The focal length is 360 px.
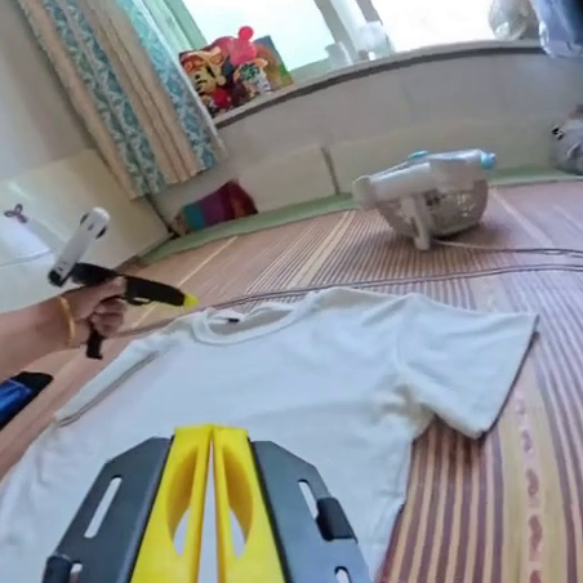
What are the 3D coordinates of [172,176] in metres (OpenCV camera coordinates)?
(-0.550, -0.599, 1.758)

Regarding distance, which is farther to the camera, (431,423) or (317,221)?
(317,221)

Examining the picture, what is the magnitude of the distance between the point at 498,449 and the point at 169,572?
290 millimetres

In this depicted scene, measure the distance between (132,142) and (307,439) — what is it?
6.182ft

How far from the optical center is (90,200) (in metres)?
1.641

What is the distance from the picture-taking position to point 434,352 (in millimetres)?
393

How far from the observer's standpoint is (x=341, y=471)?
0.904 ft

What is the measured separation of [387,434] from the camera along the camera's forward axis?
29.8 cm

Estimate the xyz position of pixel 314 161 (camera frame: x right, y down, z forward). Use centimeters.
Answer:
(11.7, -59.3, 168.6)

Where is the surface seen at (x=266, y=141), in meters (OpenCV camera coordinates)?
(-0.089, -0.711, 1.712)

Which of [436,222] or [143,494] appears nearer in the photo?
[143,494]

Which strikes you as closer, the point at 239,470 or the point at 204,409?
the point at 239,470

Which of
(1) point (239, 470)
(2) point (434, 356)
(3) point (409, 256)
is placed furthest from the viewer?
(3) point (409, 256)

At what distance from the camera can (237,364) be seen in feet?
1.616

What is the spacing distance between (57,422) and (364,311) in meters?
0.517

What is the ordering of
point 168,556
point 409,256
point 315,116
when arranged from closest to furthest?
point 168,556
point 409,256
point 315,116

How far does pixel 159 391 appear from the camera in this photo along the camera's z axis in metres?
0.488

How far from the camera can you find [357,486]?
25.6 cm

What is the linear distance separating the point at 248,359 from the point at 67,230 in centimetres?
139.9

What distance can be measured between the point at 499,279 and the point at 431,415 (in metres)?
0.322

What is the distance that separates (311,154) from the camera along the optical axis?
167.3 cm

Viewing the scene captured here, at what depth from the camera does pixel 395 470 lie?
25.8 centimetres

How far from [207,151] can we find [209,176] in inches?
6.62
